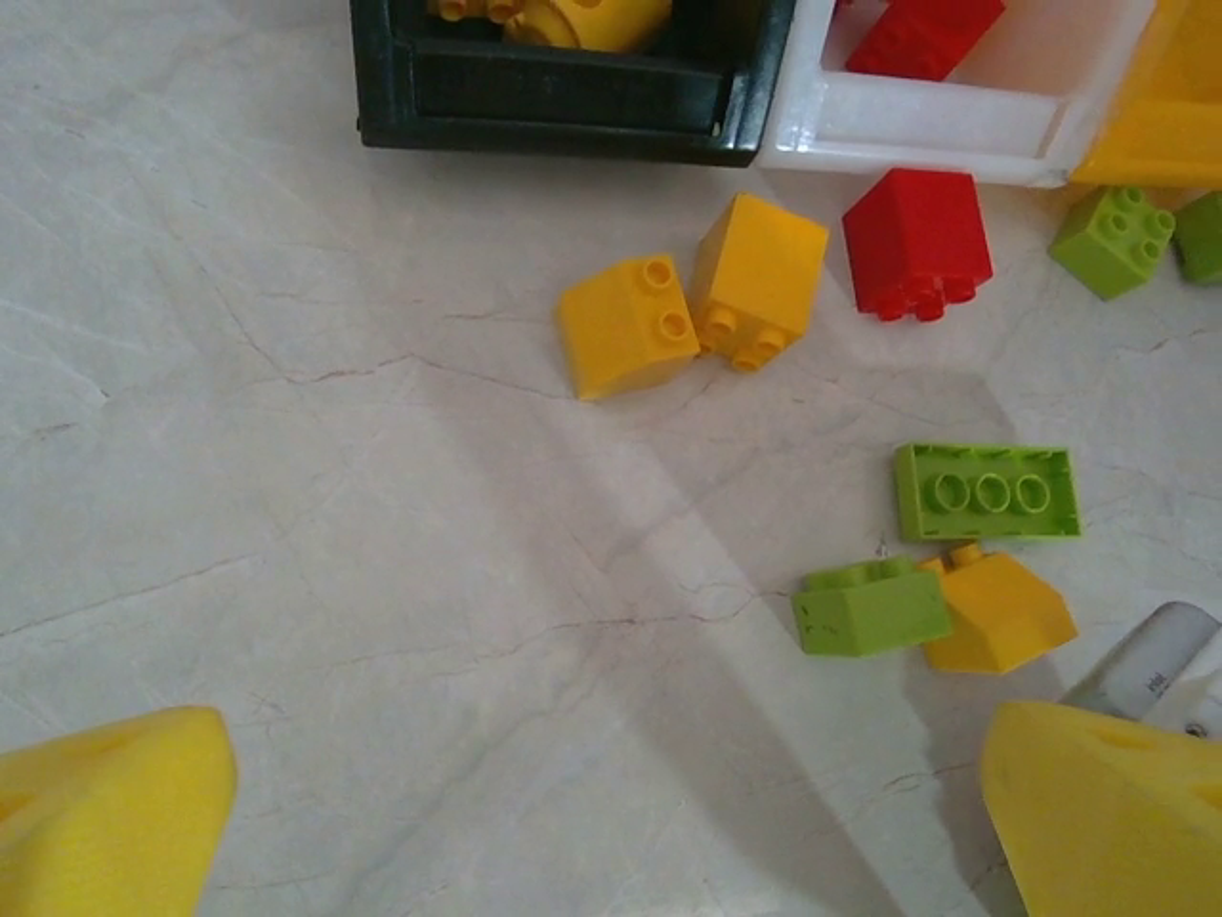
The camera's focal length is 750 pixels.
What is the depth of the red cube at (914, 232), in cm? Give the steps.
True size ≈ 5.2 cm
Endpoints: (903, 169), (931, 319)
Apparent size = √((931 - 903)² + (319 - 169)²) = 153 px
Distance = focal length × true size / apparent size = 750 × 5.2 / 153 = 25.5 cm
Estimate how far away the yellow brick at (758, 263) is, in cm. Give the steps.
True size ≈ 5.0 cm
Endpoints: (736, 367), (771, 204)
Apparent size = √((771 - 736)² + (367 - 204)²) = 167 px
Distance = focal length × true size / apparent size = 750 × 5.0 / 167 = 22.5 cm
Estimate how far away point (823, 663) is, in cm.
23.4
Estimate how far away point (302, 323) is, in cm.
21.9
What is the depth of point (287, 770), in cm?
19.3
